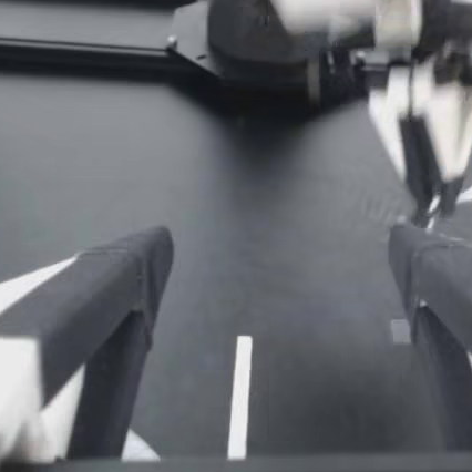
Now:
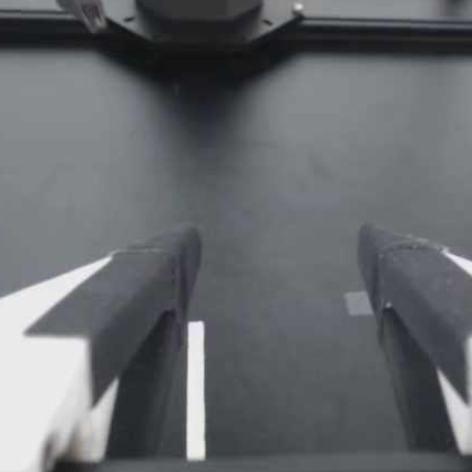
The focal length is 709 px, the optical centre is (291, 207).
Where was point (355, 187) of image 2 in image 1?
[405, 223]
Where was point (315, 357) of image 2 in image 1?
[356, 377]
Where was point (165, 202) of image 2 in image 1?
[223, 224]
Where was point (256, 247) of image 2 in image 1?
[306, 271]
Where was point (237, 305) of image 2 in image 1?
[285, 323]
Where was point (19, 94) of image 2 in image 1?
[95, 120]
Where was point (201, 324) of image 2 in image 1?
[249, 338]
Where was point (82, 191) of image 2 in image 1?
[146, 209]
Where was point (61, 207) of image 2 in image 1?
[126, 222]
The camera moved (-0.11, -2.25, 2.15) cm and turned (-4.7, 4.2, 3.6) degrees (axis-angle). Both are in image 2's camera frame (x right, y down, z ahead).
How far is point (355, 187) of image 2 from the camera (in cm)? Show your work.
Match in image 1: (405, 223)
Lens distortion: small
Without the rotation = (405, 223) rotated by (4.7, -4.2, -3.6) degrees = (351, 159)
Parallax in y = 159 - 187 = -28 px
Pixels from centre = 159 - 207 = -48 px
Depth = (focal length * move down - pixels from centre * move ahead) / parallax = (709 * (-2.25) - (-48) * 2.15) / (-28) = (-1595.25 - (-103.2)) / (-28) = -1492.05 / (-28) = 53.3 cm
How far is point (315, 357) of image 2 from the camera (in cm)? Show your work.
Match in image 1: (356, 377)
Lens distortion: small
Without the rotation = (356, 377) rotated by (4.7, -4.2, -3.6) degrees = (312, 313)
Parallax in y = 313 - 357 = -44 px
Pixels from centre = 313 - 207 = 106 px
Depth = (focal length * move down - pixels from centre * move ahead) / parallax = (709 * (-2.25) - 106 * 2.15) / (-44) = (-1595.25 - 227.9) / (-44) = -1823.15 / (-44) = 41.4 cm
